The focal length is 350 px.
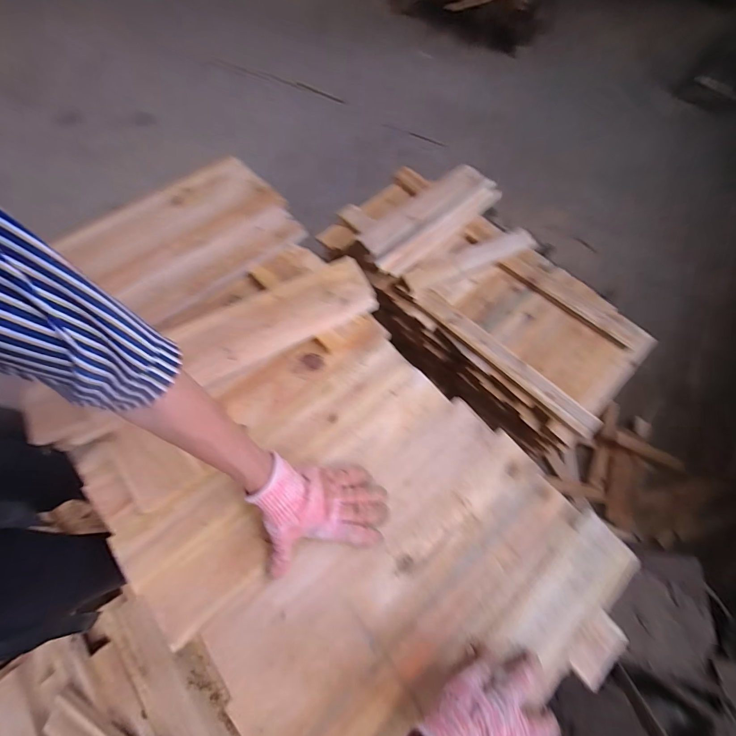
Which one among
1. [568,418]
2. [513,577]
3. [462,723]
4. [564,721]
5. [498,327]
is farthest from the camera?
[564,721]

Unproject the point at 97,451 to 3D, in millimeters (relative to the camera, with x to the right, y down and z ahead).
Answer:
(-377, 117, 481)

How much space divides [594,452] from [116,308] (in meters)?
2.092

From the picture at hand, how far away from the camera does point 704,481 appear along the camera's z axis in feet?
5.924

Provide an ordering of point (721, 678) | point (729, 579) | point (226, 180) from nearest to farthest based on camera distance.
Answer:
point (226, 180)
point (721, 678)
point (729, 579)

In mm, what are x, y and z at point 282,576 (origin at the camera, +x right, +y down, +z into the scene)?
(-110, 270, 447)

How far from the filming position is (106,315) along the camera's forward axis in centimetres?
24.7

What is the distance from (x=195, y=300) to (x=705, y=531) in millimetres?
2366

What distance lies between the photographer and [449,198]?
111.3 centimetres

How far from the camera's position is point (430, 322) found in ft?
3.456

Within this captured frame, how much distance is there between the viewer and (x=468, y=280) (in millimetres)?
1133

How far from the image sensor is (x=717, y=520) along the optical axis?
5.444ft

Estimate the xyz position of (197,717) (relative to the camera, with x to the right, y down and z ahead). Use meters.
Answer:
(-0.314, 0.644, 0.636)

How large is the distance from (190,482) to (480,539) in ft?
1.336

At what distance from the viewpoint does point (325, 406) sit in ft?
1.786

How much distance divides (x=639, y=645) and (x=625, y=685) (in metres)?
0.245

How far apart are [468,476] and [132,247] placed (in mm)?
674

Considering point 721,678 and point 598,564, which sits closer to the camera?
point 598,564

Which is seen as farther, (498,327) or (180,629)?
(498,327)

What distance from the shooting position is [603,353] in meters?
1.045

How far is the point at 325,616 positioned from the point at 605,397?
3.148 feet

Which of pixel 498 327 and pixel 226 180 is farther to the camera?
pixel 498 327

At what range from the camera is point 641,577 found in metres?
1.290
